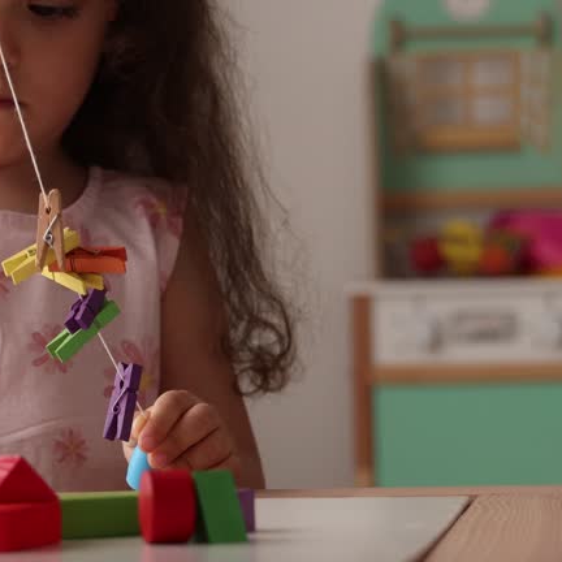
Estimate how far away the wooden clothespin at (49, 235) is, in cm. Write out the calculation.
Opposite edges: (54, 189), (59, 270)
Physical span ~ 3.5 cm
Span in pixels = sqrt((59 - 54)**2 + (270 - 189)**2) = 81 px
Focal length ~ 2320 px
Distance from the camera = focal length * physical span / span in pixels = 2320 * 3.5 / 81 = 100.2 cm
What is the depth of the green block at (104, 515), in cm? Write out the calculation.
Opposite edges: (61, 517), (138, 512)
Physical span ~ 2.9 cm
Span in pixels = sqrt((138 - 61)**2 + (517 - 512)**2) = 77 px
Distance from the camera = focal length * physical span / span in pixels = 2320 * 2.9 / 77 = 87.4 cm
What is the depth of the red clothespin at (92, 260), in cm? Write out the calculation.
Opposite edges: (48, 264), (126, 265)
Physical span ~ 3.3 cm
Span in pixels = sqrt((126 - 48)**2 + (265 - 264)**2) = 78 px
Distance from the camera = focal length * physical span / span in pixels = 2320 * 3.3 / 78 = 98.2 cm
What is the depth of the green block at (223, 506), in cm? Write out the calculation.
Opposite edges: (217, 470), (222, 544)
Physical span ~ 2.8 cm
Span in pixels = sqrt((222 - 217)**2 + (544 - 470)**2) = 74 px
Distance from the camera = focal length * physical span / span in pixels = 2320 * 2.8 / 74 = 87.8 cm
